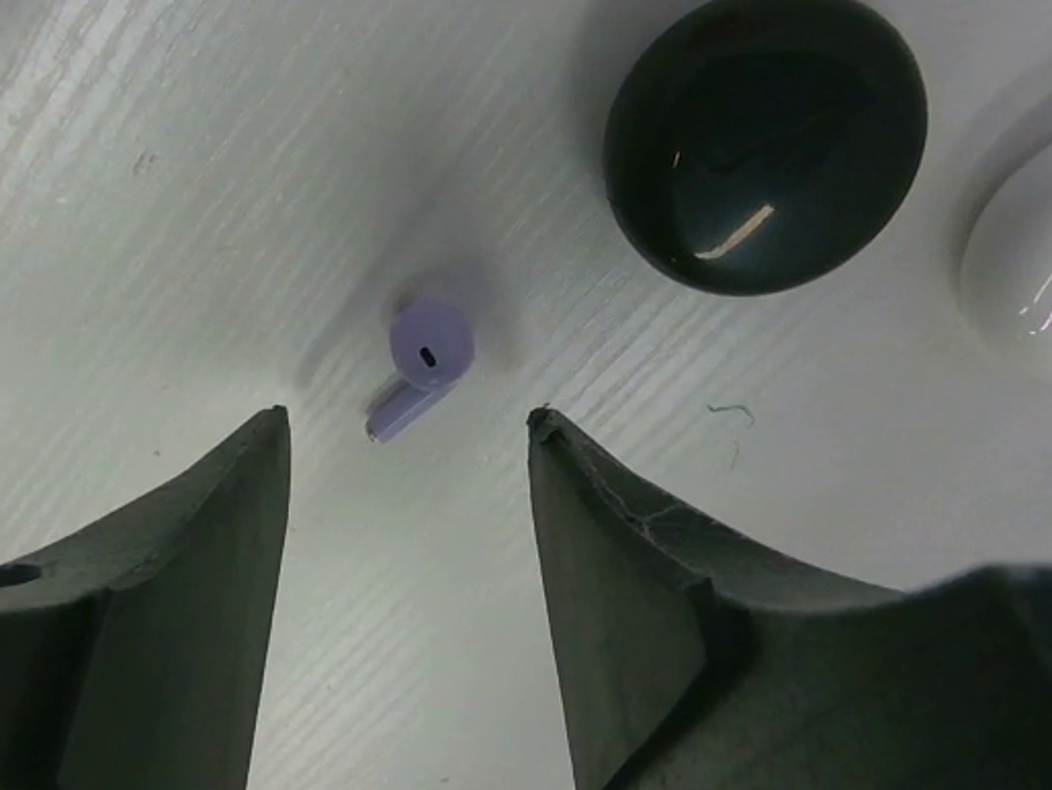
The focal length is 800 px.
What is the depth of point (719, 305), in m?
0.154
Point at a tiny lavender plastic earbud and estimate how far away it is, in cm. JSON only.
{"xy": [430, 336], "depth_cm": 14.5}
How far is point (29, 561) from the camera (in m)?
0.080
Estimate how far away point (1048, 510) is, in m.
0.181
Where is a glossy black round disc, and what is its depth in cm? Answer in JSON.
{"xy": [768, 127], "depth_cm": 11.8}
